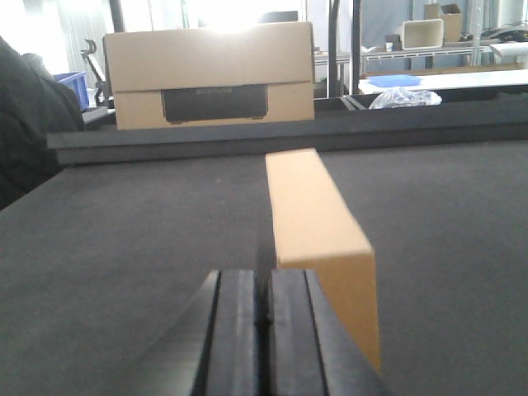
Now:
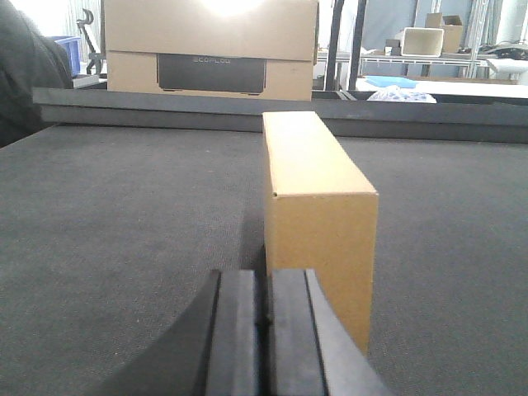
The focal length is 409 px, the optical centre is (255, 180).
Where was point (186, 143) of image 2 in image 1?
[196, 173]
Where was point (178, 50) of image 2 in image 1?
[181, 84]
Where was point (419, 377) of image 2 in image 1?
out of view
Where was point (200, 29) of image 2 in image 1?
[199, 61]
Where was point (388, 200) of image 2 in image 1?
[397, 216]
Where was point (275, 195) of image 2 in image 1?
[278, 258]
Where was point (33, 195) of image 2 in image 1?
[58, 244]
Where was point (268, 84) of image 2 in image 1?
[271, 107]
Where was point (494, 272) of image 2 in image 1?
[505, 285]
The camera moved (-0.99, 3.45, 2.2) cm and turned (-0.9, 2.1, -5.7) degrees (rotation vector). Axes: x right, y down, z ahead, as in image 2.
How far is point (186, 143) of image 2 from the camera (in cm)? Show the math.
Match in image 1: (196, 173)
Lens distortion: small
With the camera's turn undone = (196, 173) rotated by (0.9, -2.1, 5.7) degrees = (182, 160)
Parallax in y = 160 - 143 = 17 px
Pixels from centre = 160 - 180 = -20 px
Depth = (focal length * move down - pixels from centre * move ahead) / parallax = (409 * 3.45 - (-20) * 2.2) / 17 = (1411.05 - (-44)) / 17 = 1455.05 / 17 = 85.6 cm
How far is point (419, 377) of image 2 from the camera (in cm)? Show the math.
Match in image 1: out of view, so can't triangulate
Depth ~ 29.7 cm
